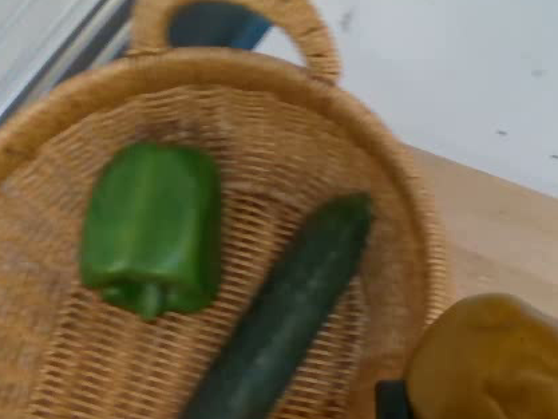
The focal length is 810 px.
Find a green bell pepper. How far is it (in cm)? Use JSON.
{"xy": [151, 233], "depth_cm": 38.8}
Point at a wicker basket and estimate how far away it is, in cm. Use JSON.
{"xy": [52, 391], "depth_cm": 44.1}
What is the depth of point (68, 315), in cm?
45.2
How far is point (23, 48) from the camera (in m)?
0.55
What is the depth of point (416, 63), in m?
0.49
